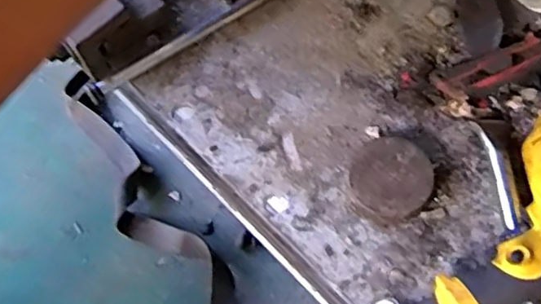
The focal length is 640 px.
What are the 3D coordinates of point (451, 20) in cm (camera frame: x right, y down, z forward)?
(20.5, -14.9, 70.1)

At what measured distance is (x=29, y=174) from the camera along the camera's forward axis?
1273 mm

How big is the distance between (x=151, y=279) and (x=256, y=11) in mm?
603

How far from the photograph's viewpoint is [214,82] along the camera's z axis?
0.70m

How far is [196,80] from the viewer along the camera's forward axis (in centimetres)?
70.4

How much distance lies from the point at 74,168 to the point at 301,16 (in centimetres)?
70.4

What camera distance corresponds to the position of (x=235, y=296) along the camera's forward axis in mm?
1124

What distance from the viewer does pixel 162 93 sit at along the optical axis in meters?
0.70

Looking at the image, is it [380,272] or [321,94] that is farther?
[321,94]

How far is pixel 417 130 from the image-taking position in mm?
650

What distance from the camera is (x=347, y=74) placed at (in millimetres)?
686

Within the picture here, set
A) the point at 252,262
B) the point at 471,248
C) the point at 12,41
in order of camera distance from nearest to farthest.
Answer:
1. the point at 12,41
2. the point at 471,248
3. the point at 252,262

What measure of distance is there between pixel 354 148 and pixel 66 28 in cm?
36.8

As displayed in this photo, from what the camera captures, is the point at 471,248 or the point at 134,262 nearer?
the point at 471,248

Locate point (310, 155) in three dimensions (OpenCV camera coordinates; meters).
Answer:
(0.041, 0.003, 0.648)

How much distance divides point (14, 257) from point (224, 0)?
27.20 inches

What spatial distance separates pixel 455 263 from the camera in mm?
582

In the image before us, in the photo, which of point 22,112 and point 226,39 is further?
point 22,112

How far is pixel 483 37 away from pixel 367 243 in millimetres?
270

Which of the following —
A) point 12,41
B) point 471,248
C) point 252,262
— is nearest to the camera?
point 12,41

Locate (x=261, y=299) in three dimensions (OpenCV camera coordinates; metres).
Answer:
(-0.014, 0.255, 1.116)

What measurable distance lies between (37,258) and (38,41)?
931 millimetres

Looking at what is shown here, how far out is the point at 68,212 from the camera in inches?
48.34
